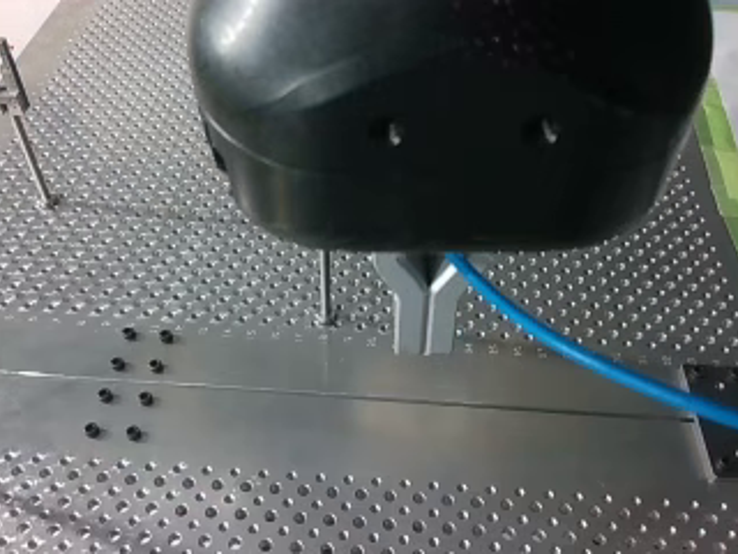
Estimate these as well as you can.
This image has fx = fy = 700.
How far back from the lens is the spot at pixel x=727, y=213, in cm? 71.3 cm
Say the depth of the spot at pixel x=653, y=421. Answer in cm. 52.9 cm
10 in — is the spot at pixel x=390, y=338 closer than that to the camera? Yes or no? No
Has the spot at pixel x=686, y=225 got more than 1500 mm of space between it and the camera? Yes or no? No
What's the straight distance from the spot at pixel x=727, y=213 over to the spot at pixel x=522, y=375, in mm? 320 mm
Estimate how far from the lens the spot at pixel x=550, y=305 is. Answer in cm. 60.7 cm
